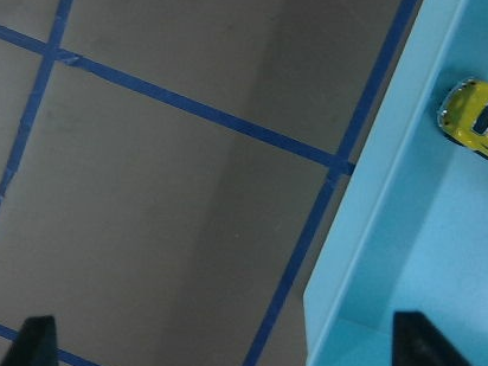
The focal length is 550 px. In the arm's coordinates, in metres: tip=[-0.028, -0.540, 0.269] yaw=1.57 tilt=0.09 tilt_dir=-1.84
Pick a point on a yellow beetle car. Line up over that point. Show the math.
Yellow beetle car: pixel (481, 117)
Where the gripper would land: (227, 170)
Gap right in the image ≈ 0.172 m
Gap up in the image ≈ 0.041 m
Image right, in the arm's axes = (cos(yaw), sin(yaw)) = (cos(1.57), sin(1.57)) = (0.001, 1.000)
Image up, in the arm's axes = (-sin(yaw), cos(yaw)) = (-1.000, 0.001)
Move = gap right × image right + gap up × image up = 0.172 × (0.001, 1.000) + 0.041 × (-1.000, 0.001) = (-0.041, 0.172) m
Goal = tip + move = (-0.028, -0.540) + (-0.041, 0.172) = (-0.069, -0.368) m
Length of the move = √((-0.041)² + 0.172²) = 0.177 m
Lined up already (within 0.02 m)? 0.177 ≥ 0.02, so no
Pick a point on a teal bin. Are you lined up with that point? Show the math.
Teal bin: pixel (436, 233)
Where the gripper would land: (227, 170)
Gap right in the image ≈ 0.157 m
Gap up in the image ≈ -0.050 m
Image right, in the arm's axes = (cos(yaw), sin(yaw)) = (cos(1.57), sin(1.57)) = (0.001, 1.000)
Image up, in the arm's axes = (-sin(yaw), cos(yaw)) = (-1.000, 0.001)
Move = gap right × image right + gap up × image up = 0.157 × (0.001, 1.000) + (-0.050) × (-1.000, 0.001) = (0.050, 0.157) m
Goal = tip + move = (-0.028, -0.540) + (0.050, 0.157) = (0.022, -0.383) m
Length of the move = √(0.050² + 0.157²) = 0.165 m
Lined up (within 0.02 m)? 0.165 ≥ 0.02, so no
